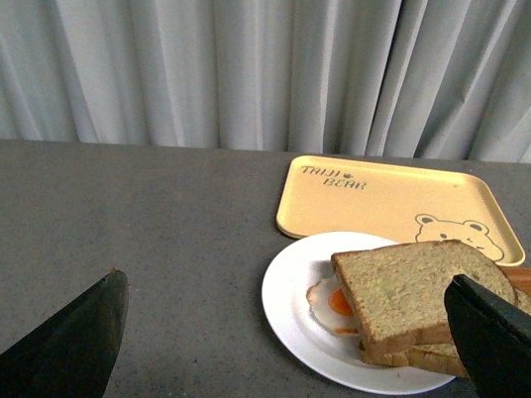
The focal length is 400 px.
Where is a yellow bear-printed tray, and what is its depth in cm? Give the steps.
Position in the image: (390, 201)
Opposite edges: (284, 192), (508, 223)
Size in the image = sqrt((508 - 284)^2 + (223 - 192)^2) = 226 px
Real size: about 31.2 cm
Depth = focal length * real size / size in the image = 400 * 31.2 / 226 = 55.2 cm
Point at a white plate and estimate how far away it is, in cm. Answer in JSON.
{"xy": [298, 267], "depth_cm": 43.3}
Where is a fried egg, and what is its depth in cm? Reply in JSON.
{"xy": [331, 312], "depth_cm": 38.7}
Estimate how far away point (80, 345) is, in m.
0.078
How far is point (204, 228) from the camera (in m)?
0.530
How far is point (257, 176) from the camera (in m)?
0.654
